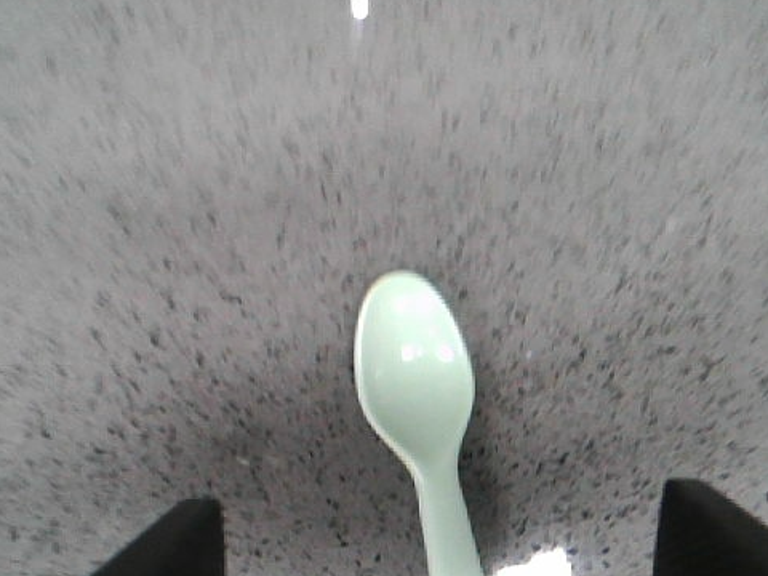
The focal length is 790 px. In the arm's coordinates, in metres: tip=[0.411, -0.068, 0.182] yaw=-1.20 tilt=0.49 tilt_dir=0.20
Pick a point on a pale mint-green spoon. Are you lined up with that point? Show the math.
Pale mint-green spoon: pixel (413, 368)
Spot straight below the gripper: (392, 486)
Gap right in the image ~ 0.005 m
Gap up in the image ~ 0.034 m
Image right, in the arm's axes = (cos(yaw), sin(yaw)) = (cos(-1.20), sin(-1.20)) = (0.362, -0.932)
Image up, in the arm's axes = (-sin(yaw), cos(yaw)) = (0.932, 0.362)
Move = gap right * image right + gap up * image up = 0.005 * (0.362, -0.932) + 0.034 * (0.932, 0.362) = (0.033, 0.008) m
New position = tip + move = (0.411, -0.068) + (0.033, 0.008) = (0.444, -0.060) m
Length of the move = sqrt(0.033**2 + 0.008**2) = 0.034 m
Lined up (within 0.02 m)? 0.034 >= 0.02, so no
